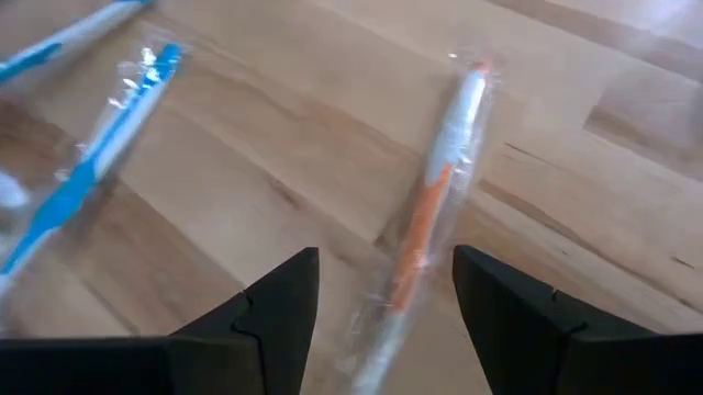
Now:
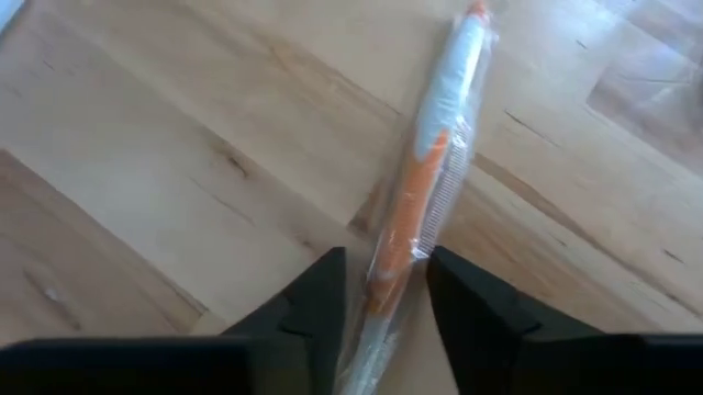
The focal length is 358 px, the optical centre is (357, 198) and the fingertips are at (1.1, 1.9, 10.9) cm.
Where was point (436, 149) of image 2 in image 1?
[443, 178]
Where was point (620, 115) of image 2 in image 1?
[620, 136]
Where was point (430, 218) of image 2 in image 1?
[436, 233]
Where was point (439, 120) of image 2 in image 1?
[446, 155]
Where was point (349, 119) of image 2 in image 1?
[374, 159]
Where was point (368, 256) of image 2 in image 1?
[389, 265]
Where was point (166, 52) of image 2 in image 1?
[243, 122]
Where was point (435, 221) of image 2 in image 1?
[441, 235]
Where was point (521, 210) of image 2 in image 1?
[524, 225]
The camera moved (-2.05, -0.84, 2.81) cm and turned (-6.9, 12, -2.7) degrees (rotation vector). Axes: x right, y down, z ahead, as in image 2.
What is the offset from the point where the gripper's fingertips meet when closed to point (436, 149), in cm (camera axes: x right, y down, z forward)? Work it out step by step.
In image 1: (443, 178)
Lens distortion: small
Corrected for the turn = (443, 178) rotated by (6.9, -12, 2.7) degrees = (369, 138)
Parallax in x = 369 - 436 = -67 px
Pixels from centre = 369 - 357 = 12 px
Depth = (focal length * move right - pixels from centre * move ahead) / parallax = (358 * (-2.05) - 12 * 2.81) / (-67) = (-733.9 - 33.72) / (-67) = -767.62 / (-67) = 11.5 cm
Right of the camera = (x - centre x) * depth / focal length = (436 - 357) * 11.5 / 358 = 2.5 cm
Down from the camera = (y - centre y) * depth / focal length = (149 - 198) * 11.5 / 358 = -1.6 cm
From the fingertips = (right, down, depth) - fingertips = (2.5, -1.6, 11.5) - (1.1, 1.9, 10.9) = (1.4, -3.5, 0.6) cm
Would the fingertips close on that exact spot? no
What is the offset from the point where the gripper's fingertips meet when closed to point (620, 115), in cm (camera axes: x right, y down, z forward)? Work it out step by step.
In image 1: (620, 136)
Lens distortion: small
Corrected for the turn = (620, 136) rotated by (6.9, -12, 2.7) degrees = (527, 110)
Parallax in x = 527 - 620 = -93 px
Pixels from centre = 527 - 357 = 170 px
Depth = (focal length * move right - pixels from centre * move ahead) / parallax = (358 * (-2.05) - 170 * 2.81) / (-93) = (-733.9 - 477.7) / (-93) = -1211.6 / (-93) = 13.0 cm
Right of the camera ~ 9.7 cm
Down from the camera ~ -3.0 cm
From the fingertips = (right, down, depth) - fingertips = (9.7, -3.0, 13.0) - (1.1, 1.9, 10.9) = (8.6, -4.9, 2.1) cm
Would the fingertips close on that exact spot? no
